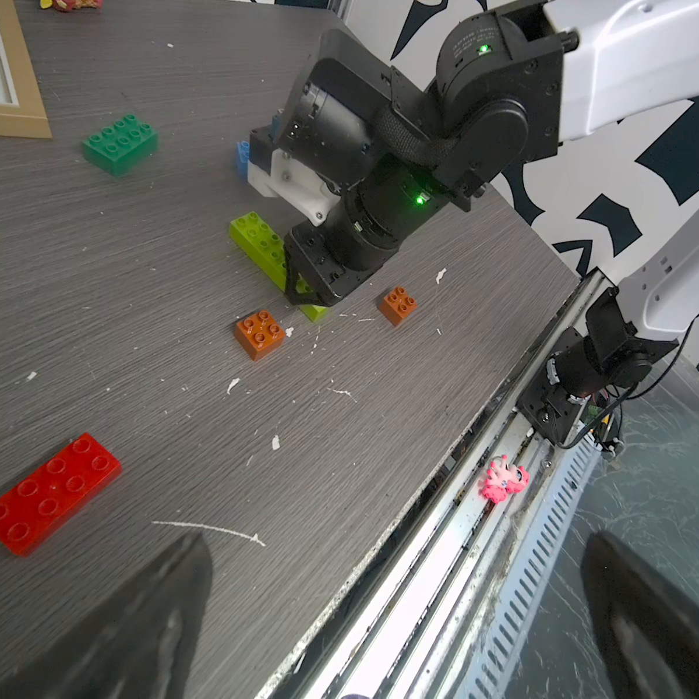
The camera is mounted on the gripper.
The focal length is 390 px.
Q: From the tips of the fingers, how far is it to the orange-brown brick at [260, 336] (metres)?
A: 0.288 m
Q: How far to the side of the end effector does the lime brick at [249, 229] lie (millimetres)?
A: 145 mm to the left
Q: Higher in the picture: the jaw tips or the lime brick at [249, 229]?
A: the lime brick at [249, 229]
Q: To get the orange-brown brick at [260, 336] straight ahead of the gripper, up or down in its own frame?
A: down
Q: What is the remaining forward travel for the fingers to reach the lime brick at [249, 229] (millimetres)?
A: 345 mm
